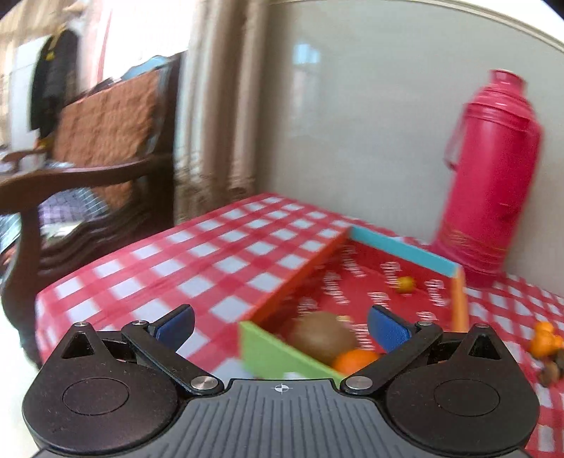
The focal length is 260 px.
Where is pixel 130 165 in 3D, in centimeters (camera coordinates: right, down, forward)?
(-37.0, -19.3, 54.9)

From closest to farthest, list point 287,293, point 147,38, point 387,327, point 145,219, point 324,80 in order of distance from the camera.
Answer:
point 387,327 → point 287,293 → point 324,80 → point 145,219 → point 147,38

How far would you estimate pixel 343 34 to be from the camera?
0.43m

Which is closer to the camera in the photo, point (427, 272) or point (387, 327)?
point (387, 327)

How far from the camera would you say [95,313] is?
0.714 feet

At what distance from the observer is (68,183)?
1.376 feet

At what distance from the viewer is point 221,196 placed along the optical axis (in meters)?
0.63

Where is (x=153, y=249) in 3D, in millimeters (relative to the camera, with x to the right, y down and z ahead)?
(-181, 7, 341)

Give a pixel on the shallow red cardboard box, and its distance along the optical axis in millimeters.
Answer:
(300,273), 245 millimeters

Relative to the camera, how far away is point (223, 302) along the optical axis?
0.27 meters

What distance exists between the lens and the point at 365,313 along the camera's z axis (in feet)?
0.91

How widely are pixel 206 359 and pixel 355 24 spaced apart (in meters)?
0.65

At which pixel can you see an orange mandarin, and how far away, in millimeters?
(354, 361), 157 millimeters

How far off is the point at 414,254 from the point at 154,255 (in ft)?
1.14

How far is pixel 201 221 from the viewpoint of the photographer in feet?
1.45

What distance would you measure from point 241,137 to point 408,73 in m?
0.40

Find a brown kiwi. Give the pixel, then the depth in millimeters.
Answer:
(323, 336), 190 millimeters

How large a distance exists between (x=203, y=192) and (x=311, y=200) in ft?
0.84

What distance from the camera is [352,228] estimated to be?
0.35 m

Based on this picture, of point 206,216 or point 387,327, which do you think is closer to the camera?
point 387,327
